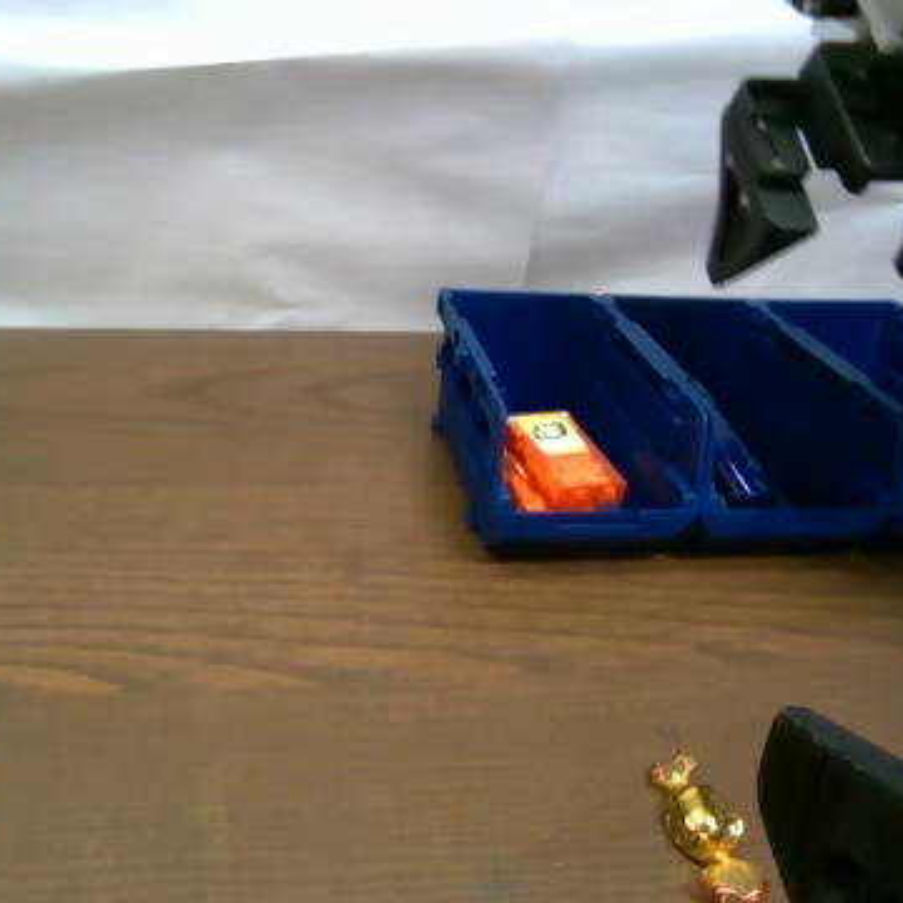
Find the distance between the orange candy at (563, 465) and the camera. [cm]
The camera is 39.1 centimeters from the orange candy at (563, 465).
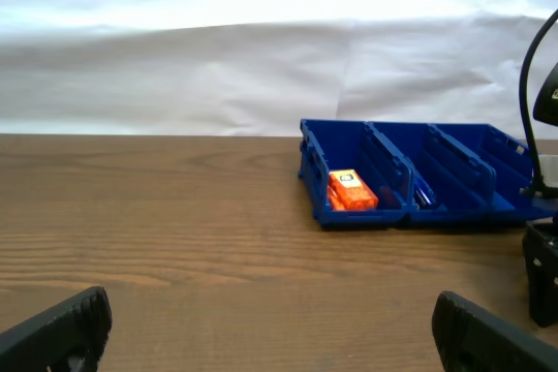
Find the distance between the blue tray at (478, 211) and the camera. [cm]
The camera is 38.9 centimeters from the blue tray at (478, 211).
